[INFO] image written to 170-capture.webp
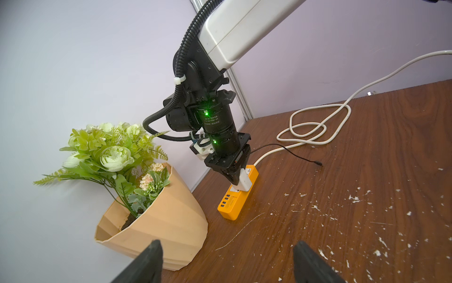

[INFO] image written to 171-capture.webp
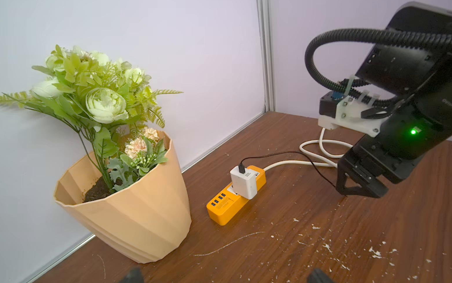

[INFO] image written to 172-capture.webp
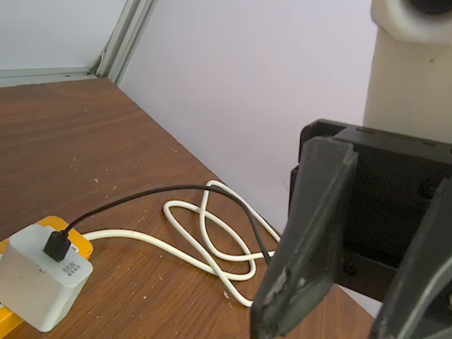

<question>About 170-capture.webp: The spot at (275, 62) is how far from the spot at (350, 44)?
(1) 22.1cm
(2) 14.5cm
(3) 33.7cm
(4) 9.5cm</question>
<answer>(1)</answer>
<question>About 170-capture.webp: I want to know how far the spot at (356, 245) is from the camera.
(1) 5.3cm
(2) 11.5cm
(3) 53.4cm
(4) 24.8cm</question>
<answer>(4)</answer>
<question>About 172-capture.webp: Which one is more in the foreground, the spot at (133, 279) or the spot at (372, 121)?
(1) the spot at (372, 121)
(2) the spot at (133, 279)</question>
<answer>(1)</answer>
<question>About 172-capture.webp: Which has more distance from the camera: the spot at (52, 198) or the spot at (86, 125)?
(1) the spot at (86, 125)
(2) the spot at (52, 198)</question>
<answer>(1)</answer>
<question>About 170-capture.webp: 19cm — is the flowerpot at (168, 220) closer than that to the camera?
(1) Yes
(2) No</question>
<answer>(2)</answer>
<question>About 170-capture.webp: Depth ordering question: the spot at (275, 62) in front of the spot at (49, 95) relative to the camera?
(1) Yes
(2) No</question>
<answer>(2)</answer>
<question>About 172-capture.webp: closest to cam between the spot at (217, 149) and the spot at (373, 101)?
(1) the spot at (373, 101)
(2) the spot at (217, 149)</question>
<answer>(1)</answer>
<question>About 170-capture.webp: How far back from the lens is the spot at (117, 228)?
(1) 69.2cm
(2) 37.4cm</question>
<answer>(2)</answer>
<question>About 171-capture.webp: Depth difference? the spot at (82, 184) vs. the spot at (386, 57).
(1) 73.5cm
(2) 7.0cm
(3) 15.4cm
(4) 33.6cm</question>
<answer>(3)</answer>
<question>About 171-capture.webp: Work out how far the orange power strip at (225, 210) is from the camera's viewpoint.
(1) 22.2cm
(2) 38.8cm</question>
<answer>(2)</answer>
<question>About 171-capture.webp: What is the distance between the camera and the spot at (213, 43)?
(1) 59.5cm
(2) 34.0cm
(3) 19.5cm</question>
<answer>(1)</answer>
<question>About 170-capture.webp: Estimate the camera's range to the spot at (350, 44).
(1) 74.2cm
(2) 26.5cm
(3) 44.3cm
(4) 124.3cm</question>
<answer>(3)</answer>
